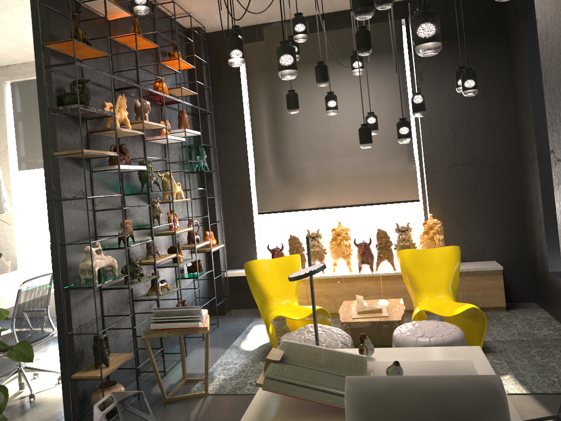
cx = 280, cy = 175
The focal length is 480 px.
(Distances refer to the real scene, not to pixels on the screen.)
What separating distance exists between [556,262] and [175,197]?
428 centimetres

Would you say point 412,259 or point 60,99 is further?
point 412,259

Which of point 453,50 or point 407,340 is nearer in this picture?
point 407,340

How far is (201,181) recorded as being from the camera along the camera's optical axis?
21.7 feet

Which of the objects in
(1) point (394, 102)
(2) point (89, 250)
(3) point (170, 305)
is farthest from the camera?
(1) point (394, 102)

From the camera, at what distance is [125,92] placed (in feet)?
15.9

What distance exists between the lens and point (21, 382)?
3.26 metres

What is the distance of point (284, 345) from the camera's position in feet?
7.02

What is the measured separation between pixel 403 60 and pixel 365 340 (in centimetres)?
483

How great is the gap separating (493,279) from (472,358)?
370 cm

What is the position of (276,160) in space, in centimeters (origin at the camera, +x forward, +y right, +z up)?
(669, -5, 21)

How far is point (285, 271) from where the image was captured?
17.7ft

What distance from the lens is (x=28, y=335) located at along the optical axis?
3.35 metres

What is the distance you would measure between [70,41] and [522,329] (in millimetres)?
4934

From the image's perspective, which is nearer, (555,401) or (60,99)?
(555,401)

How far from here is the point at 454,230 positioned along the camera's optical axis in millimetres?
6003

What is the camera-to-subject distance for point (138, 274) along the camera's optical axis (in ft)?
13.7

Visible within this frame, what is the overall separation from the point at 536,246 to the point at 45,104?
5.25 meters

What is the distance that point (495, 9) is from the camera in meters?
5.91

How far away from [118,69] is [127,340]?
2.58 m

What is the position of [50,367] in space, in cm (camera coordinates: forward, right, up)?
(354, -168, -140)

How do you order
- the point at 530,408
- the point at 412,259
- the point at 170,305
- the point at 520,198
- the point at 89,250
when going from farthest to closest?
the point at 520,198 > the point at 170,305 > the point at 412,259 > the point at 89,250 > the point at 530,408

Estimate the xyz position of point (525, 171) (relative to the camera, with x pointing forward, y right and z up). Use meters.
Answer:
(5.68, 2.87, 0.04)
